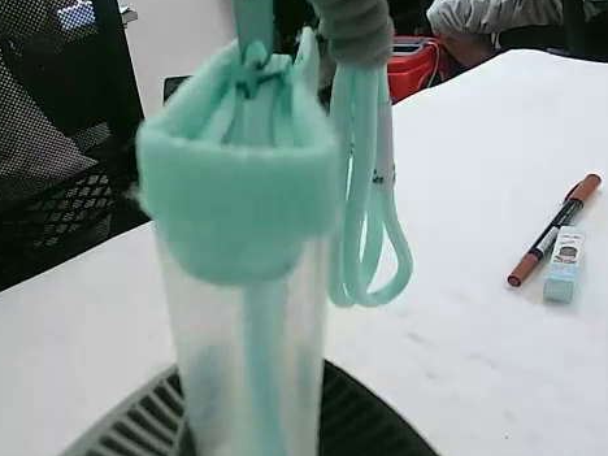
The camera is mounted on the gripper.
Query: in the picture how much farther away point column 548, row 170 is than point column 494, row 296
In m, please. Round it. Leave out the unit.
Result: 0.13
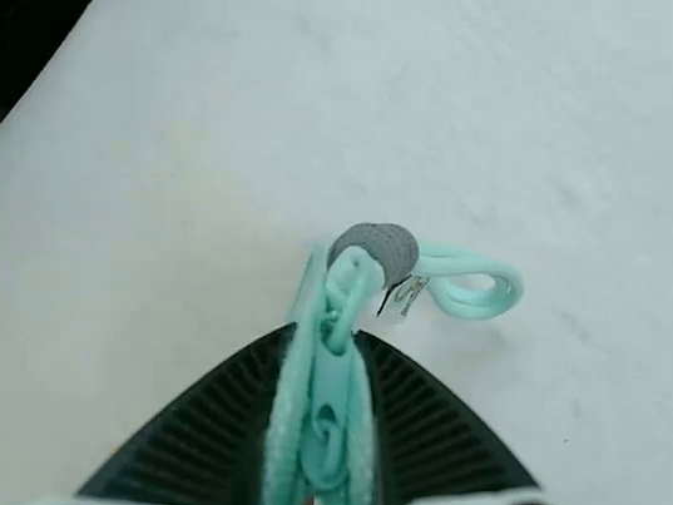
Query: in the picture how much farther away point column 637, row 3 is than the zip at pixel column 328, row 392
In m, please. Round it. Leave out the unit.
Result: 0.12
